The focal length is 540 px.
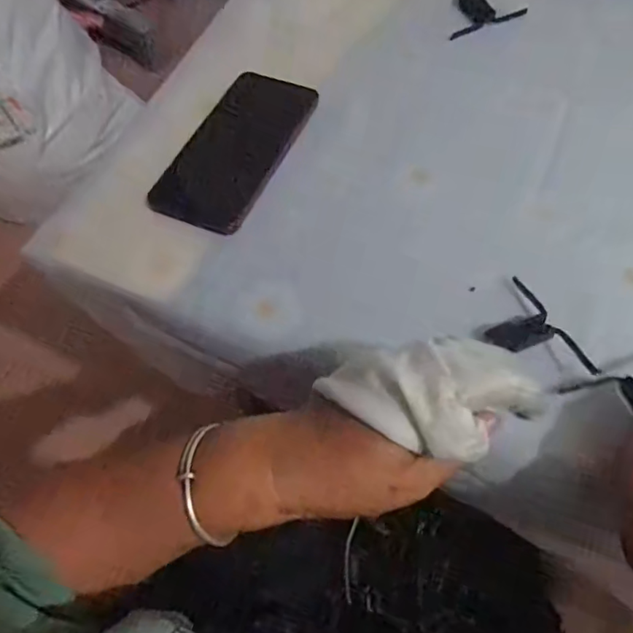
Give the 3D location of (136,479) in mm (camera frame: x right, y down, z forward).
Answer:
(-98, 88, 290)

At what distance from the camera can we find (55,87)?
878 millimetres

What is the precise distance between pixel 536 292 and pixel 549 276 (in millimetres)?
17

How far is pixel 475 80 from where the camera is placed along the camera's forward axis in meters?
0.476

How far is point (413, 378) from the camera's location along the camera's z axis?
24.4 centimetres

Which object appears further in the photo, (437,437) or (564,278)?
(564,278)

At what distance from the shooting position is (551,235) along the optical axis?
0.401 metres

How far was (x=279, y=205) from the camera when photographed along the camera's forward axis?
1.361ft

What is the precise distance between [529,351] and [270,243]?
19.8 centimetres

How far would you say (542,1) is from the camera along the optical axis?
53.0cm

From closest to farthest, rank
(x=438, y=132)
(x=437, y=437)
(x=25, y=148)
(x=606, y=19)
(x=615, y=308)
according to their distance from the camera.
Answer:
(x=437, y=437), (x=615, y=308), (x=438, y=132), (x=606, y=19), (x=25, y=148)

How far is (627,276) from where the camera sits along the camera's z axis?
1.255ft

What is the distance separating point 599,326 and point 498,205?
0.388ft

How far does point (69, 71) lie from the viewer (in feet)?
2.931

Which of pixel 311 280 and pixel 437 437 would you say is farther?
pixel 311 280

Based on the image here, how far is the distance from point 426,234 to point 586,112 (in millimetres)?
194

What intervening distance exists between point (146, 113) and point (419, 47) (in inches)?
9.85

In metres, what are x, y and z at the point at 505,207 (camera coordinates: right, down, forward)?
(0.147, -0.085, 0.415)

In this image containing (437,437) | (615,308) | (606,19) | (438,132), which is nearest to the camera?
(437,437)

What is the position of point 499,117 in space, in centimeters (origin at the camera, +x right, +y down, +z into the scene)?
(15.6, -17.0, 45.5)

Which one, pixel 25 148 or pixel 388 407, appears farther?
pixel 25 148

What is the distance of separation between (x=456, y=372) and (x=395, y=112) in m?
0.277

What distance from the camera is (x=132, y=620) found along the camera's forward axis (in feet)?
0.802
